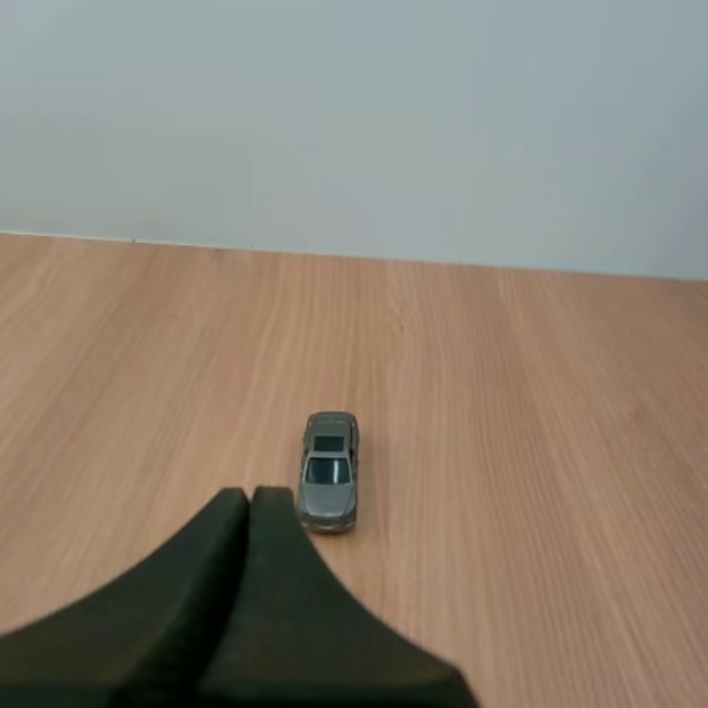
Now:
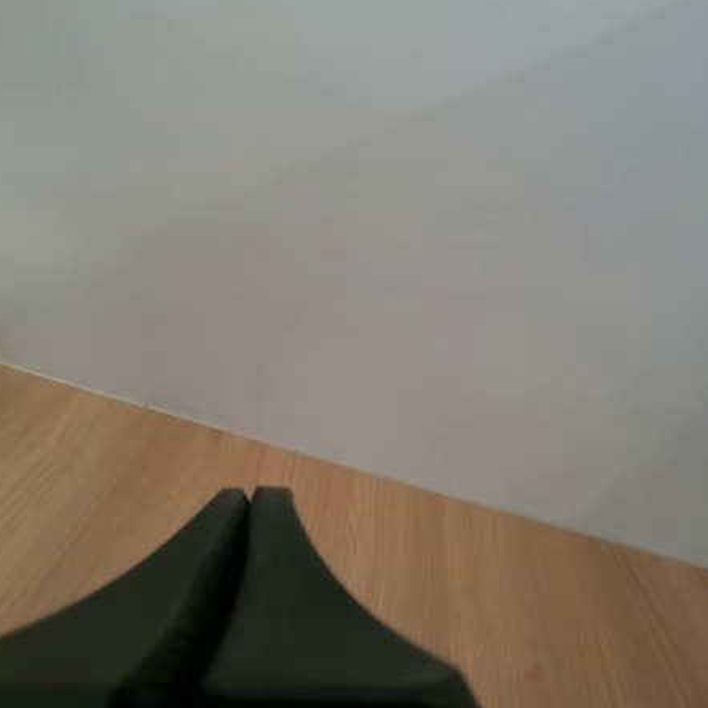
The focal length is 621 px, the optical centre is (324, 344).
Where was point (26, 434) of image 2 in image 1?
[0, 287]
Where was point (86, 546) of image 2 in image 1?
[88, 376]
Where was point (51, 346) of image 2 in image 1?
[8, 193]
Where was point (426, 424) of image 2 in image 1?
[458, 182]
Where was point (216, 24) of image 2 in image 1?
out of view
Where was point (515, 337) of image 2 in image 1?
[549, 35]
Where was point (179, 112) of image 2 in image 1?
out of view
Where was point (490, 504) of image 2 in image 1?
[547, 266]
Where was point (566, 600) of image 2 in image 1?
[659, 340]
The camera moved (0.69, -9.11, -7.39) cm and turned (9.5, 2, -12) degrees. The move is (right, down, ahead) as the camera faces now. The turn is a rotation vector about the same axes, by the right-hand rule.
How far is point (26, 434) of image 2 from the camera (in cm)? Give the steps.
Same point in image 1: (0, 287)
Lens distortion: small
With the camera's turn undone = (0, 287) rotated by (-9.5, -2, 12) degrees = (-16, 320)
Disparity in y = 320 - 434 = -114 px
Pixels from centre = 320 - 344 = -24 px
Depth = (focal length * move down - pixels from centre * move ahead) / disparity = (621 * (-9.11) - (-24) * (-7.39)) / (-114) = (-5657.31 - 177.36) / (-114) = -5834.67 / (-114) = 51.2 cm
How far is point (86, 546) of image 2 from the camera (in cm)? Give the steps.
Same point in image 1: (88, 376)
Lens distortion: small
With the camera's turn undone = (88, 376) rotated by (-9.5, -2, 12) degrees = (46, 427)
Disparity in y = 427 - 546 = -119 px
Pixels from centre = 427 - 344 = 83 px
Depth = (focal length * move down - pixels from centre * move ahead) / disparity = (621 * (-9.11) - 83 * (-7.39)) / (-119) = (-5657.31 - (-613.37)) / (-119) = -5043.94 / (-119) = 42.4 cm
